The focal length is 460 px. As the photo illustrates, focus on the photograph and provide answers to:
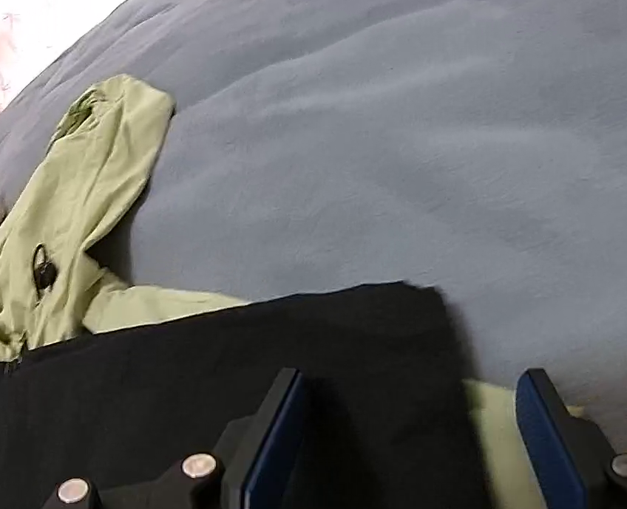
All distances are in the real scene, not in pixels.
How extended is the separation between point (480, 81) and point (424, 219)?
7.7cm

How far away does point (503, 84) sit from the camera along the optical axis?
174 mm

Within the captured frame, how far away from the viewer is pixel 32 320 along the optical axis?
0.836 ft

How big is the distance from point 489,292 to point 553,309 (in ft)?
0.069

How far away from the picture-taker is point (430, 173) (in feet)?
0.548

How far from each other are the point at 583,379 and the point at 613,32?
0.164 m

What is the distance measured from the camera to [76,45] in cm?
85.2

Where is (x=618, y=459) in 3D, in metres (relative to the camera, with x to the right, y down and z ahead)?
(0.054, 0.039, 0.063)

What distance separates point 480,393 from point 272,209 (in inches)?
4.80

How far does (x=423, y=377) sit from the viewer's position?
120mm

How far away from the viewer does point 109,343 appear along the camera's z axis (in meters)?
0.179

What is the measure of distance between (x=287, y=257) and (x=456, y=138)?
8.3cm

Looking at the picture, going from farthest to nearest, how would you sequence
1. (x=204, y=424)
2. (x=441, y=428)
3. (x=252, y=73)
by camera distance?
(x=252, y=73) > (x=204, y=424) > (x=441, y=428)

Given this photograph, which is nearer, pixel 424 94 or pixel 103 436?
pixel 103 436

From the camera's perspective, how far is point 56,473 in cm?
15.9

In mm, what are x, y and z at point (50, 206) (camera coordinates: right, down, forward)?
(-200, -35, 298)

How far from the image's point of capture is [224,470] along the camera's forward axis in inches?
3.00

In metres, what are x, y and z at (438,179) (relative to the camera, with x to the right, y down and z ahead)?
(0.046, -0.028, 0.163)

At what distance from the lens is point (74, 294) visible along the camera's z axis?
8.98 inches

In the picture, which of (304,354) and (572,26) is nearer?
(304,354)

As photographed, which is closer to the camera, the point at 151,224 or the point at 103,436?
the point at 103,436

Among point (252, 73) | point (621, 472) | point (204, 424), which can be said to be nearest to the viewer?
point (621, 472)

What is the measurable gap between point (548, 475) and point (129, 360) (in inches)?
6.05
